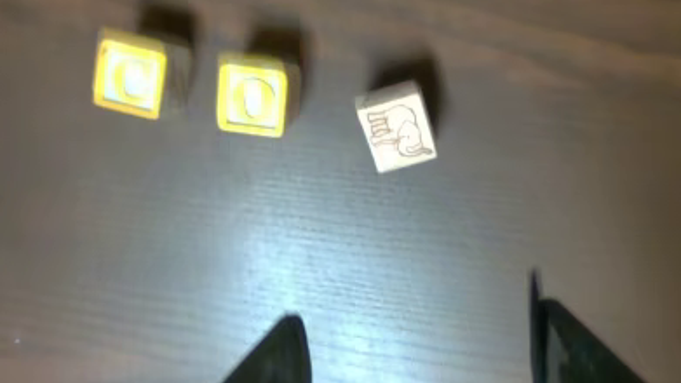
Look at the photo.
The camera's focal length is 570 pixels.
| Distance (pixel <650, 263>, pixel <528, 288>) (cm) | 6.5 |
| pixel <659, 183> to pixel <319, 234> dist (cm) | 17.5 |
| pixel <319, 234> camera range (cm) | 30.1 |
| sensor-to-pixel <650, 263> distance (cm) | 28.2 |
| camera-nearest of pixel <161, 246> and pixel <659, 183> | pixel <659, 183> |
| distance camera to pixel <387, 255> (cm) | 29.9 |
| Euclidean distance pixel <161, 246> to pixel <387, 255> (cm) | 12.0 |
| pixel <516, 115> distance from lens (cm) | 26.8 |
